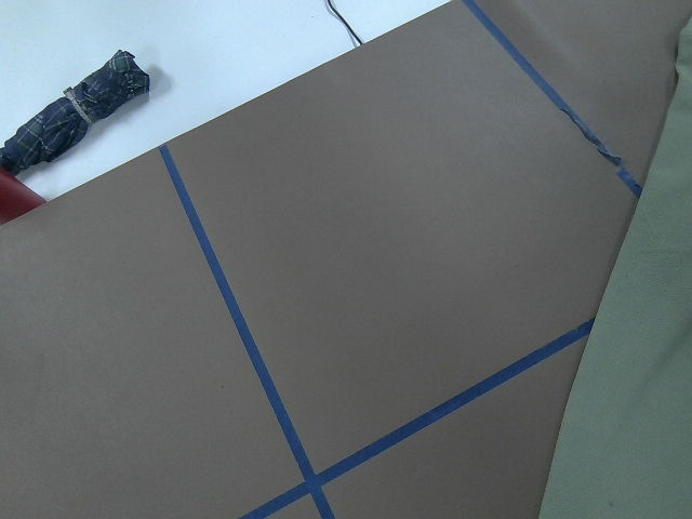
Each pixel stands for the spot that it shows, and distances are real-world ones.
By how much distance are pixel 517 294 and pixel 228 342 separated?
0.277m

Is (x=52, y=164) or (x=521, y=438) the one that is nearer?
(x=521, y=438)

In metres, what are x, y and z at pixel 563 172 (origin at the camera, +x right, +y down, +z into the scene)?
(0.219, -0.091, 0.507)

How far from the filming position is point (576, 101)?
53.5cm

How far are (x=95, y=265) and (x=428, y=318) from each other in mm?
351

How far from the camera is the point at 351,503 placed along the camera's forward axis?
42.1cm

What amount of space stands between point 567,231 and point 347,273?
21.5 cm

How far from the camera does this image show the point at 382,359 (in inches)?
18.14

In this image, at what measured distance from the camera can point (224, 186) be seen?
54.9cm

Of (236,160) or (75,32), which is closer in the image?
(236,160)

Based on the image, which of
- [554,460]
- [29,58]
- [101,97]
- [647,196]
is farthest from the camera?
[29,58]

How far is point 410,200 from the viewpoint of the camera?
0.516m

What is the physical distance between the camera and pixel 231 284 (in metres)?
0.505

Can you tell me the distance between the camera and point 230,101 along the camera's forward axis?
71.9 cm

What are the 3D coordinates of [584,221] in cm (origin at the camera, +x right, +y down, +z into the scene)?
(23.0, -4.0, 48.6)

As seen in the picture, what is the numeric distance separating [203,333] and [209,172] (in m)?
0.182

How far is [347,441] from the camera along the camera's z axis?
43.9cm

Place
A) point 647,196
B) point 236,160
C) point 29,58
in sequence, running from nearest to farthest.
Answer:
point 647,196, point 236,160, point 29,58

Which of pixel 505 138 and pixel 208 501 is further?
pixel 505 138

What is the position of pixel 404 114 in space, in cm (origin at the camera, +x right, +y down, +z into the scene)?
(6.4, -16.4, 55.5)

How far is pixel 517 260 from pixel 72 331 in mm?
446

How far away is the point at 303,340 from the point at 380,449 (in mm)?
120

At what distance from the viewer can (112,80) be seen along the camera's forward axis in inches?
27.88
